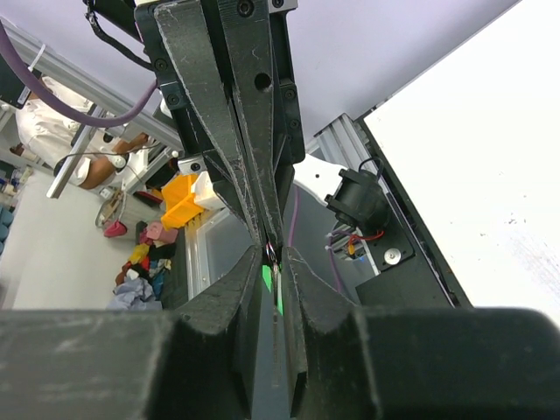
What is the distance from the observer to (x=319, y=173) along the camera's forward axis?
55.4 cm

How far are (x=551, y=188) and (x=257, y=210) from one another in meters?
0.521

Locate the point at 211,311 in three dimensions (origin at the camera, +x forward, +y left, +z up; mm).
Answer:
(77, 15, -23)

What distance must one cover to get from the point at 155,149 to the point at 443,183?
43.75 inches

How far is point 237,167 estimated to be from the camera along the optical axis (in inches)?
6.27

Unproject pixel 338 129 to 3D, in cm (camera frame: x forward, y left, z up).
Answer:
(81.0, -14.1, 18.7)

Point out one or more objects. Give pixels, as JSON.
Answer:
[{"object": "green-headed key", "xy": [267, 280]}]

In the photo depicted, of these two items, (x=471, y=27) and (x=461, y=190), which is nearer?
(x=461, y=190)

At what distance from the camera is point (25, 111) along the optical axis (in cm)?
124.7

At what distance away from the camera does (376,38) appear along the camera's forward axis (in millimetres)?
695

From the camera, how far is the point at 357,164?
731 mm

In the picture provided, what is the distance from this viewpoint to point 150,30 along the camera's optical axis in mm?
159

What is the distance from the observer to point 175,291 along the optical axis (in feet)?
7.491

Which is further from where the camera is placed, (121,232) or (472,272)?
(121,232)

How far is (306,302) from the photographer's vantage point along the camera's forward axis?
0.275ft

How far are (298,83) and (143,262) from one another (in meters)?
2.046

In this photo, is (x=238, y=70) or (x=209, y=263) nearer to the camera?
(x=238, y=70)

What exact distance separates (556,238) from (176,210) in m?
0.869
